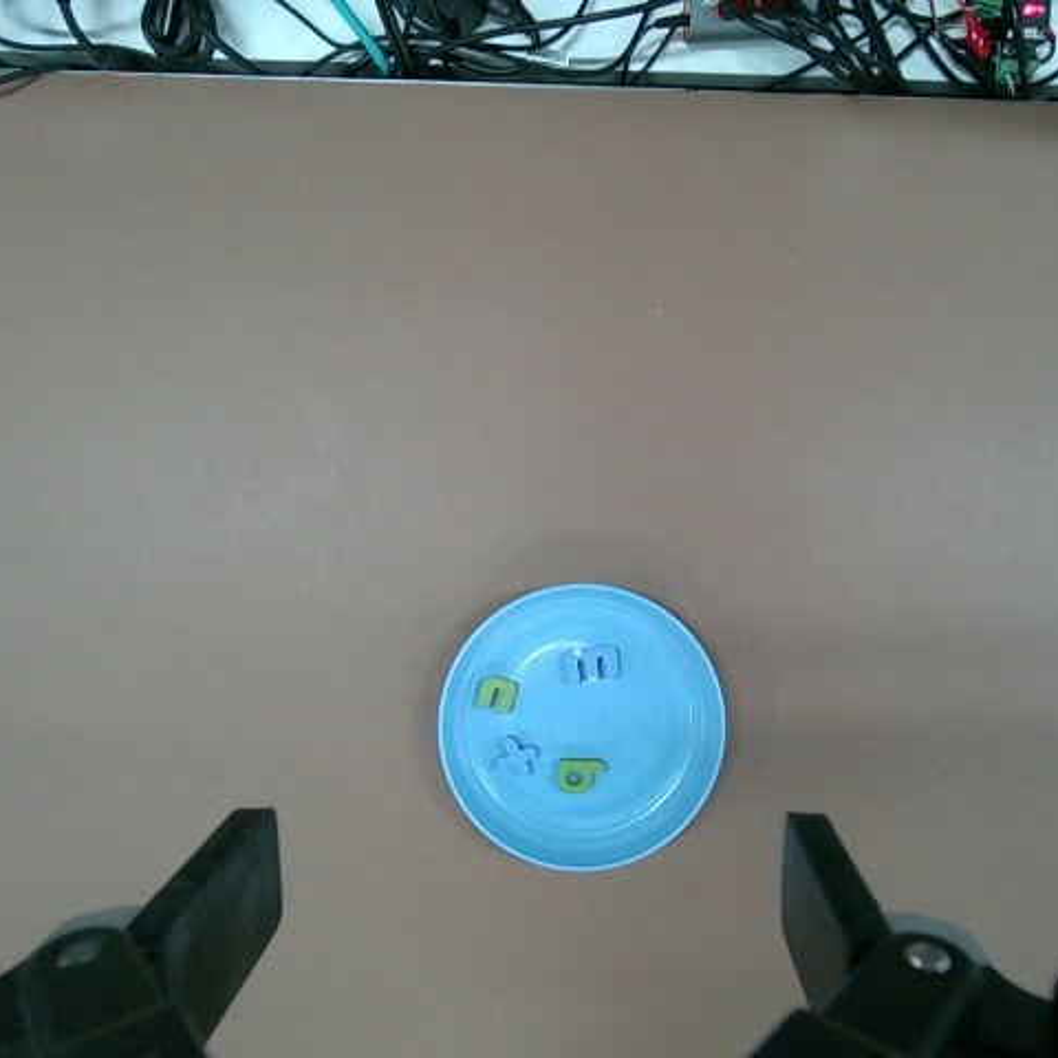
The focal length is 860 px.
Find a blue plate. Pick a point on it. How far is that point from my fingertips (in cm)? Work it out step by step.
Where the fingertips would meet: at (530, 861), depth ≈ 16.4 cm
Blue plate: at (580, 699), depth ≈ 61.4 cm
Forward = object depth − fingertip depth = 61.4 − 16.4 = 45.0 cm
Right of the fingertips ≈ 0.8 cm
Down from the fingertips ≈ 5.4 cm
Distance = √(forward² + right² + down²) = √(45.0² + 0.8² + 5.4²) = 45.3 cm
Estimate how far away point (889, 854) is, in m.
0.623
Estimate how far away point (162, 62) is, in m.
0.629
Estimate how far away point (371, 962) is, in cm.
61.0
